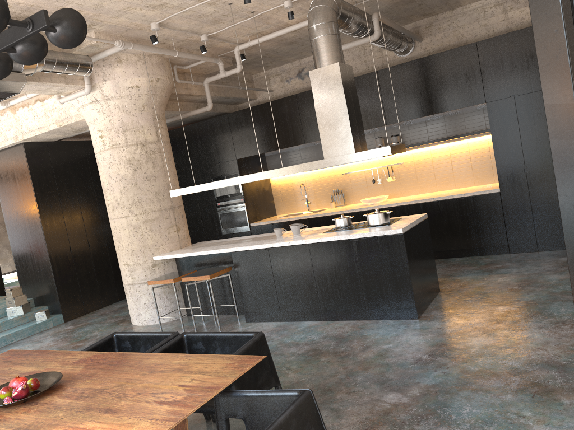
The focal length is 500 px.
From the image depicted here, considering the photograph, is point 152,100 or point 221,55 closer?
point 152,100

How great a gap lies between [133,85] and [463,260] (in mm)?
5235

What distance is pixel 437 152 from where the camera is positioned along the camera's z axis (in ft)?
27.4

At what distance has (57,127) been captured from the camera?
7.31 metres

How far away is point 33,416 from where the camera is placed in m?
2.43

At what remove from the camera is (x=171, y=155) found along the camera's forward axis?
24.0 ft

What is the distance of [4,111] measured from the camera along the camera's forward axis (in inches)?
310

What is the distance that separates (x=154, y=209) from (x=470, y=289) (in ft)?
13.9

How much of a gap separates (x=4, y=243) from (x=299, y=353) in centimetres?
1461

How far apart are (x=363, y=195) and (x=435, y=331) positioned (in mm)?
4716

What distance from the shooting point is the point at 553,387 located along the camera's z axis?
10.7 ft

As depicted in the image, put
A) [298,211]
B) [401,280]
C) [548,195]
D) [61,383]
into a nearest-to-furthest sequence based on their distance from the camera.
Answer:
[61,383] → [401,280] → [548,195] → [298,211]

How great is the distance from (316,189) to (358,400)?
6.28 m

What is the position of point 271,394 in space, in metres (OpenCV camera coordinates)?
(-0.07, 0.82, 2.27)

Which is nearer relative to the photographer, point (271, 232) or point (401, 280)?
point (401, 280)

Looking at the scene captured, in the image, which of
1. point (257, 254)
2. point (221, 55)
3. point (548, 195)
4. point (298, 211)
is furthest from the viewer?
point (298, 211)

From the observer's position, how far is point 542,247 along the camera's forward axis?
6.89m

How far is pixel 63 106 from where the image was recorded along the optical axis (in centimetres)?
718

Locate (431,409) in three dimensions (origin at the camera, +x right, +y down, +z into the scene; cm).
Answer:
(95, 128, 327)

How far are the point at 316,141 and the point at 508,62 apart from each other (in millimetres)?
3176

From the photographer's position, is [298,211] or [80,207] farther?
[298,211]

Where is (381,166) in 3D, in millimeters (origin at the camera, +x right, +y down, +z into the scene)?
(1688, -877, 8885)

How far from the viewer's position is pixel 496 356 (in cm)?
387
